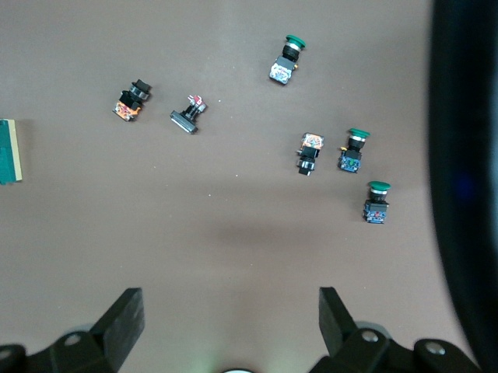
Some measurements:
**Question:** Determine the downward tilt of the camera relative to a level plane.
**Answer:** 79 deg

